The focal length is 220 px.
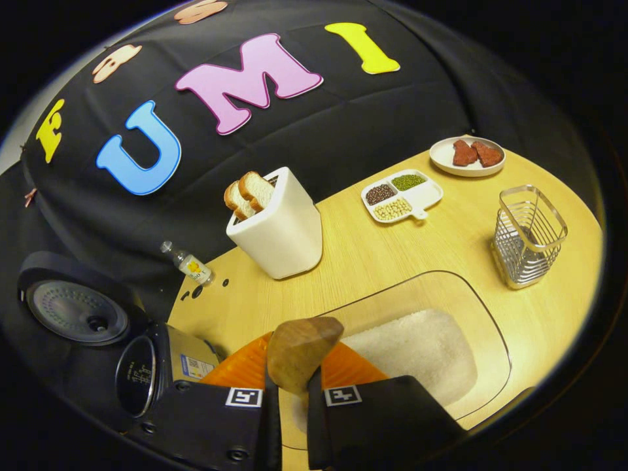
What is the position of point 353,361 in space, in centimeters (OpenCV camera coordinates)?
(2.3, 7.4, 9.0)

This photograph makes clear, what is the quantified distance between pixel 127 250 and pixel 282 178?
2.776ft

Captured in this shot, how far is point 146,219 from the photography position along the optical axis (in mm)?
626

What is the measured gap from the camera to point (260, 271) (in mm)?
531

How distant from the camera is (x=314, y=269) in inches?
16.86

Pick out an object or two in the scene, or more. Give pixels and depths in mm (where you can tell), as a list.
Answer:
- white rice [419, 354]
- cooker [145, 366]
- clear container [485, 326]
- wooden spoon [299, 354]: 74 mm
- wire chopstick holder [527, 236]
- white toaster [276, 226]: 343 mm

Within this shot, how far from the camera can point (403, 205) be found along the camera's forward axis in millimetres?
401

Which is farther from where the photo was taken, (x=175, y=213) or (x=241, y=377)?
(x=175, y=213)

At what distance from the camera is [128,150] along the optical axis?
44.9 centimetres

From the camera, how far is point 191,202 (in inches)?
25.10

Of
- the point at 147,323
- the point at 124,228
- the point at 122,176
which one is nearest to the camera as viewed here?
the point at 147,323

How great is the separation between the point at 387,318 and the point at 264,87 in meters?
0.68

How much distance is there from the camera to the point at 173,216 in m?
0.65

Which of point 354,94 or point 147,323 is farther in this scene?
point 354,94

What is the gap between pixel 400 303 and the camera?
272 millimetres

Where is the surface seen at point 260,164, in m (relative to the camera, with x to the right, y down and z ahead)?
(-0.163, -0.253, 0.606)

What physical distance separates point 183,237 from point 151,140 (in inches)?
17.56

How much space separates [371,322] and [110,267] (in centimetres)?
117.6
